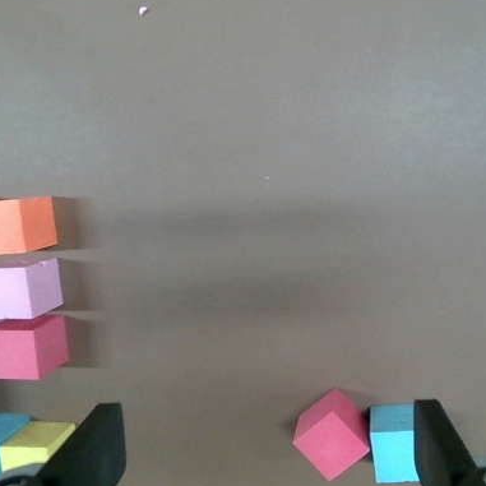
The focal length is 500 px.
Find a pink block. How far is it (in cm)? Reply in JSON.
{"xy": [332, 436], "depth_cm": 52.5}
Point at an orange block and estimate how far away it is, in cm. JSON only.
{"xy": [21, 225], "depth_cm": 53.3}
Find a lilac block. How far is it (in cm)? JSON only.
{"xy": [23, 288], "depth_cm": 54.6}
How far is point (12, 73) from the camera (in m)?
0.575
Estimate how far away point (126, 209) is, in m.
0.580
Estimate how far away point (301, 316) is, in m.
0.570
